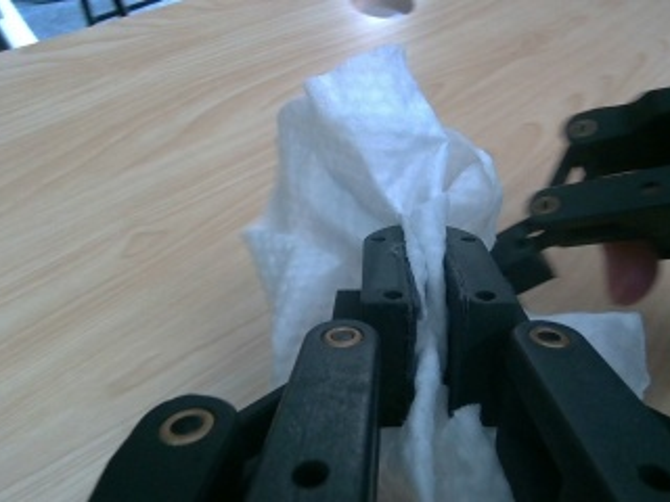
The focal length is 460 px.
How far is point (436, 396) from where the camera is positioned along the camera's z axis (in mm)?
78

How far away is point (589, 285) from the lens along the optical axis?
7.81 inches

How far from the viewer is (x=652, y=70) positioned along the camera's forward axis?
0.991ft

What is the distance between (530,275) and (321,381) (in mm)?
80

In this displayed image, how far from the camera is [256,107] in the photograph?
0.272 meters

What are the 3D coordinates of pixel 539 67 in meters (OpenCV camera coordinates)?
(0.141, -0.127, 0.301)

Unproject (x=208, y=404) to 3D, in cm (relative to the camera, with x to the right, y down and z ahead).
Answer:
(-1.7, 2.0, 6.2)

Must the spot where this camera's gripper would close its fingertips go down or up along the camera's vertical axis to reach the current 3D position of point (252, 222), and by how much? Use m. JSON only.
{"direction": "up", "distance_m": 0.021}

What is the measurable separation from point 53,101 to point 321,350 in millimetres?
281

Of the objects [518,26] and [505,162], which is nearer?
[505,162]

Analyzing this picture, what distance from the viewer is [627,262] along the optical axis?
0.114 metres

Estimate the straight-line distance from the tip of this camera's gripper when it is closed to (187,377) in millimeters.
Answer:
108

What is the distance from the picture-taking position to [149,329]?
7.46 inches

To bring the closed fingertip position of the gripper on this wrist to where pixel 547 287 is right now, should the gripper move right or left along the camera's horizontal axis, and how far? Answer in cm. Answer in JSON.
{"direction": "right", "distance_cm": 7.6}

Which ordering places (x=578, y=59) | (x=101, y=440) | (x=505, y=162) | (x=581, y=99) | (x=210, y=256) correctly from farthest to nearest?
1. (x=578, y=59)
2. (x=581, y=99)
3. (x=505, y=162)
4. (x=210, y=256)
5. (x=101, y=440)

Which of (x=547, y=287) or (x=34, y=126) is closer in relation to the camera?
(x=547, y=287)

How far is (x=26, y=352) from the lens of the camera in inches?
7.29

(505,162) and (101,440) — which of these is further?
(505,162)

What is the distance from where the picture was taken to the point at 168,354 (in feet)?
0.602

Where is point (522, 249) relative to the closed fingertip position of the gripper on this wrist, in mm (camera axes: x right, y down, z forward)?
(28, -8, 2)

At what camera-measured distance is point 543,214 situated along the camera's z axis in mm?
110

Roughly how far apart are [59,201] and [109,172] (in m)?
0.027

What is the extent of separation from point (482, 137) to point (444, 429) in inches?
8.54

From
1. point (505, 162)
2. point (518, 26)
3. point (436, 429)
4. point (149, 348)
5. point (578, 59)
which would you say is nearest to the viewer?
point (436, 429)

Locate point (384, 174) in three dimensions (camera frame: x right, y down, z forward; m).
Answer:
(0.010, -0.015, 0.089)

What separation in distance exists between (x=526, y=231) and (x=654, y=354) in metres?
0.117

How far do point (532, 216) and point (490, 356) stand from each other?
0.053 meters
